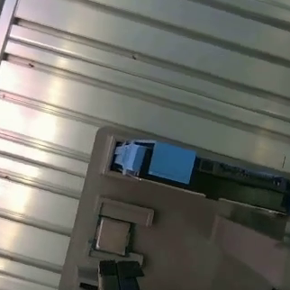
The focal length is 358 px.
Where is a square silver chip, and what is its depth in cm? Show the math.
Location: (112, 234)
Endpoints: (96, 232), (129, 240)
Size in the image = sqrt((129 - 96)^2 + (240 - 232)^2) = 34 px
Physical size ≈ 3.3 cm
Depth = focal length * physical size / size in the image = 358 * 3.3 / 34 = 34.7 cm
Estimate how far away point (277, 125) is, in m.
0.383
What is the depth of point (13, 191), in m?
0.373
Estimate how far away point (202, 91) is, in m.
0.382
